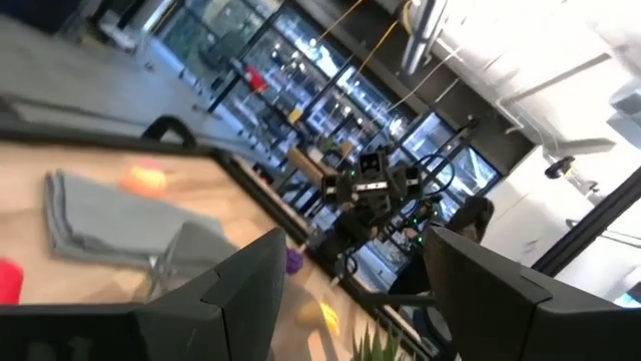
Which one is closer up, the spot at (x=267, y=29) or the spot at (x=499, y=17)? spot at (x=499, y=17)
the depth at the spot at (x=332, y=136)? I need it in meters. 4.33
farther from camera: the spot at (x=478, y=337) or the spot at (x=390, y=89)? spot at (x=390, y=89)
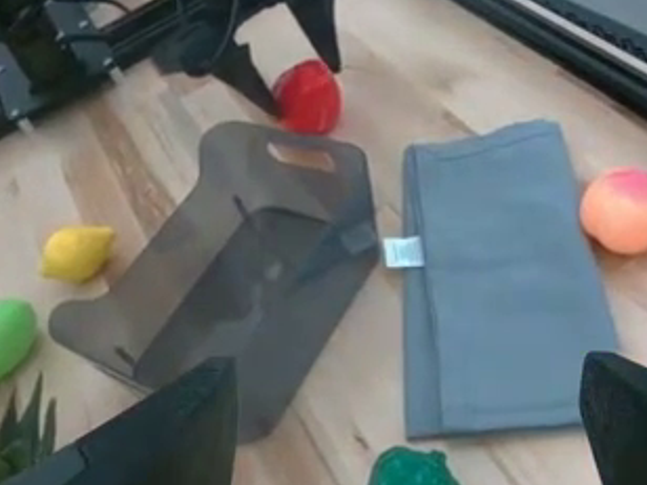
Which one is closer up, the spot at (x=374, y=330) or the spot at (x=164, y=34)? spot at (x=374, y=330)
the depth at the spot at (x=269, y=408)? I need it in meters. 0.40
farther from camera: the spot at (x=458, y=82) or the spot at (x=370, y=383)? spot at (x=458, y=82)
